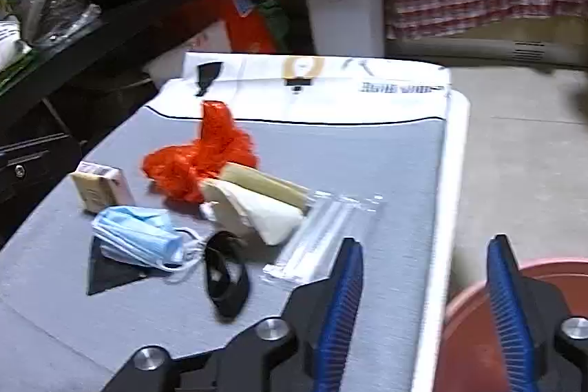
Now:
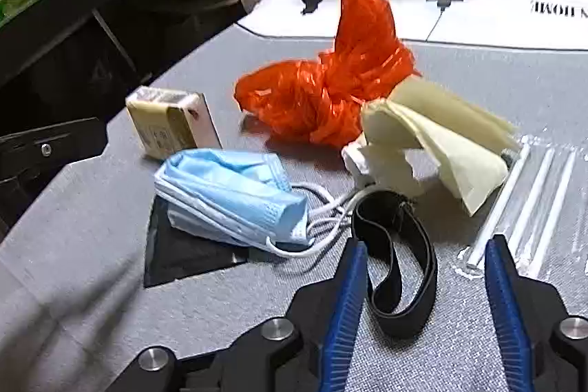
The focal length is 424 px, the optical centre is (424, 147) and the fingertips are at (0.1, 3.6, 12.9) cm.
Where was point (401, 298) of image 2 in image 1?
[225, 292]
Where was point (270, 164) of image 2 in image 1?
[162, 216]
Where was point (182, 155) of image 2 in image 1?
[108, 210]
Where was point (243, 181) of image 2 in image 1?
[146, 226]
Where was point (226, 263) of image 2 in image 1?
[136, 278]
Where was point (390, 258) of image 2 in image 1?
[225, 270]
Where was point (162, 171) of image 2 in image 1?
[97, 220]
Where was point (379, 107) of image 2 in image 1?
[209, 183]
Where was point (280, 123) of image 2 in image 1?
[169, 188]
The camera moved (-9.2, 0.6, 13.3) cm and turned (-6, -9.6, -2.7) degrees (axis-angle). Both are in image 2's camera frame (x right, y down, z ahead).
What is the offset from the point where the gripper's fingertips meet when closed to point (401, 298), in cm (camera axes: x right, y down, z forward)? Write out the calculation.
Same point in image 1: (225, 292)
Lens distortion: too large to triangulate
Estimated depth: about 18.5 cm
Right of the camera: about -1.0 cm
Down from the camera: about 6.9 cm
From the fingertips = (right, down, depth) - fingertips = (-1.0, 6.9, 18.5) - (0.1, 3.6, 12.9) = (-1.1, 3.3, 5.6) cm
Between the fingers? no
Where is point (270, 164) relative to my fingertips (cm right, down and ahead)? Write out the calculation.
Same point in image 1: (162, 216)
Lens distortion: too large to triangulate
Estimated depth: about 23.9 cm
Right of the camera: about -9.1 cm
Down from the camera: about 1.0 cm
From the fingertips = (right, down, depth) - fingertips = (-9.1, 1.0, 23.9) - (0.1, 3.6, 12.9) = (-9.2, -2.6, 11.0) cm
Between the fingers? no
